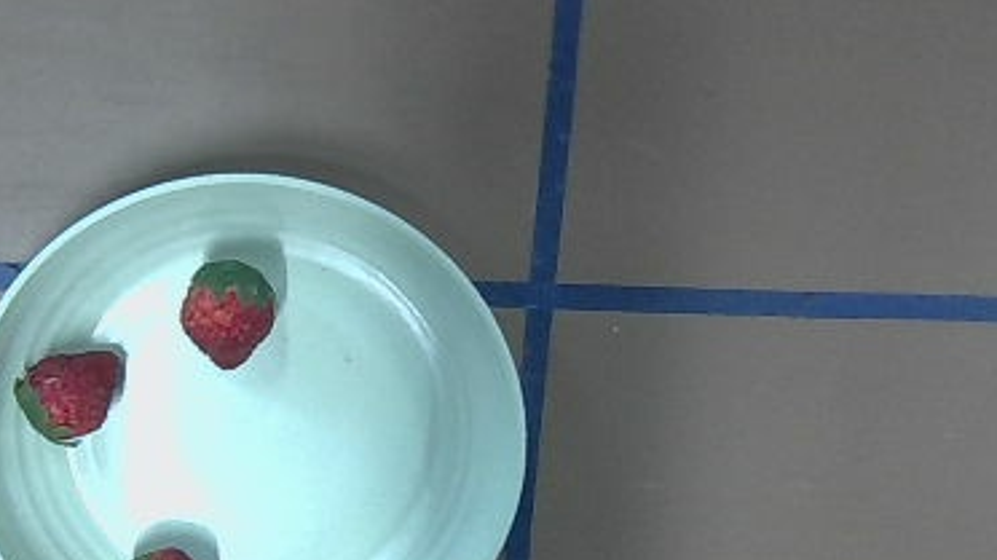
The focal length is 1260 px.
### If claim one is that the small red strawberry located at (x=226, y=309) is narrower than the plate located at (x=339, y=475) and claim two is that the small red strawberry located at (x=226, y=309) is wider than the plate located at (x=339, y=475), which is accurate, claim one or claim two?
claim one

### From a fixed spot the same distance from both, which of the small red strawberry located at (x=226, y=309) or the plate located at (x=339, y=475) would need more zoom to fill the frame?
the small red strawberry

